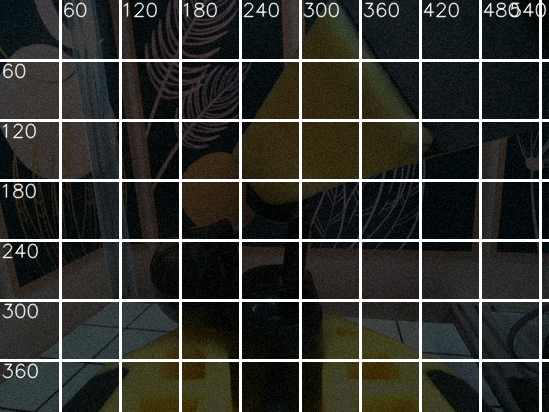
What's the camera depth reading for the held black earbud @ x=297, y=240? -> approximately 9 centimetres
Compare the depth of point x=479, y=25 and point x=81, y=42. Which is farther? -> point x=81, y=42
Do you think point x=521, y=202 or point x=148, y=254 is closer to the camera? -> point x=521, y=202
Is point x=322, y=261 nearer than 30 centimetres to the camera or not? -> nope
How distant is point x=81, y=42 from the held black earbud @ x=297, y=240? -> approximately 79 centimetres
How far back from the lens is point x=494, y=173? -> approximately 61 centimetres
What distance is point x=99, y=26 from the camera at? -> approximately 69 centimetres
